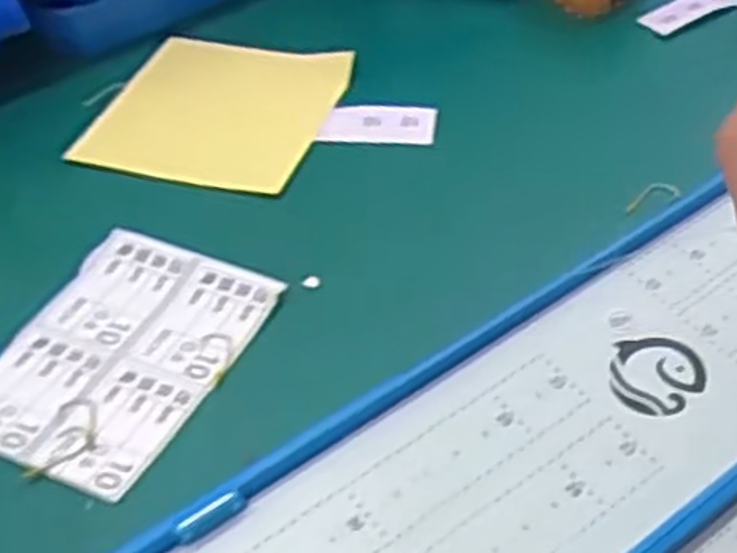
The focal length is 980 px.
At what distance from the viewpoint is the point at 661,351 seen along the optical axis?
0.945 feet

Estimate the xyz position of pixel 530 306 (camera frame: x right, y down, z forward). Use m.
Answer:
(0.051, 0.010, 0.304)

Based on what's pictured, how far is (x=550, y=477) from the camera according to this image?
0.27 meters

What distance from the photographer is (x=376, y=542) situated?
0.26 meters

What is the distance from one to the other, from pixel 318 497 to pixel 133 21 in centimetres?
24.6

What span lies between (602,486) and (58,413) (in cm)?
16.3

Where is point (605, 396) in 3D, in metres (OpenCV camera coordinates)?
(0.070, 0.036, 0.281)

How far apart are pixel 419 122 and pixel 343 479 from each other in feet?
0.53

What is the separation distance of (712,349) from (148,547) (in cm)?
16.8

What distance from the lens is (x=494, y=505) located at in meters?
0.26

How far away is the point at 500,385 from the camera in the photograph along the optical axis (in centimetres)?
29.0

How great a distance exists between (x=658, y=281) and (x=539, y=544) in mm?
102

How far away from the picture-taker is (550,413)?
282 mm

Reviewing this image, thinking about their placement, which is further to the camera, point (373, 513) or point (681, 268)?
point (681, 268)

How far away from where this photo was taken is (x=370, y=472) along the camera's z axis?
0.913 ft

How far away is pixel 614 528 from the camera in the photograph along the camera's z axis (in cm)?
25.1

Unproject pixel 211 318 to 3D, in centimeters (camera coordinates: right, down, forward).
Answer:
(-4.6, 1.5, 33.4)

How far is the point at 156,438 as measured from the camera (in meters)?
0.31
